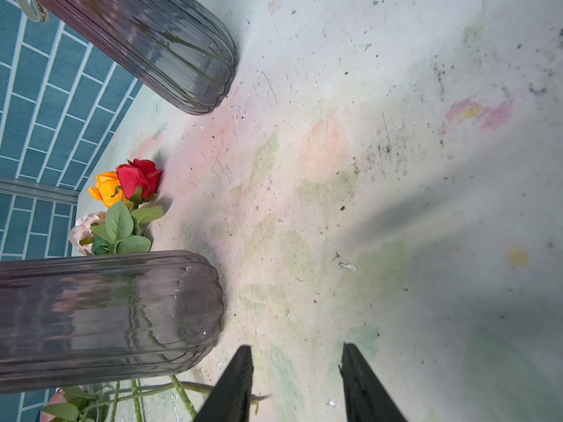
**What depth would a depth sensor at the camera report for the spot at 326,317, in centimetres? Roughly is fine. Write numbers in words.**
Sixteen centimetres.

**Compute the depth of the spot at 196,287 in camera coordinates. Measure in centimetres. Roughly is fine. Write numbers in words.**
Twenty-two centimetres.

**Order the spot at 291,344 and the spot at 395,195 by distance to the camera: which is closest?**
The spot at 395,195.

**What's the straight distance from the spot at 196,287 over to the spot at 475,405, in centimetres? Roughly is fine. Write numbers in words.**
Twenty centimetres.

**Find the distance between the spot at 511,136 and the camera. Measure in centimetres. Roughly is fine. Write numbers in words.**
Eleven centimetres.

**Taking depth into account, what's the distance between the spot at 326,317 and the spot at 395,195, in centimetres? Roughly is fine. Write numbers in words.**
Nine centimetres.

